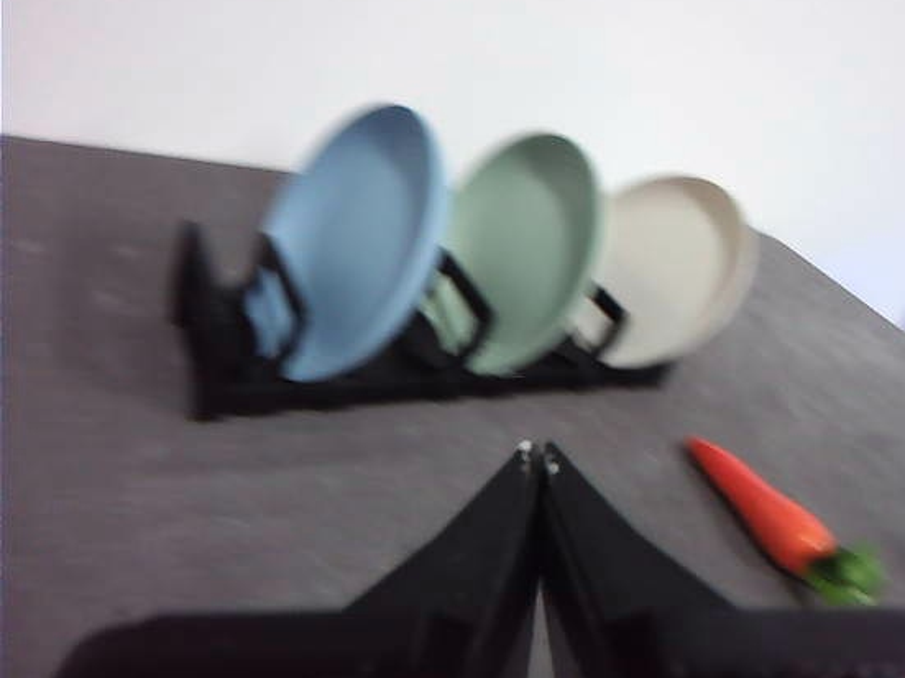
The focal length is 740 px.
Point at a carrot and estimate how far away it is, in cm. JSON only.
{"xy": [785, 531], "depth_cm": 53.5}
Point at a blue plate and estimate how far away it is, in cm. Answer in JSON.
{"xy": [355, 225], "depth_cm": 53.6}
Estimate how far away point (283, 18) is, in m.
0.739
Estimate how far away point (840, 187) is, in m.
1.358
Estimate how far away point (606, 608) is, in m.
0.079
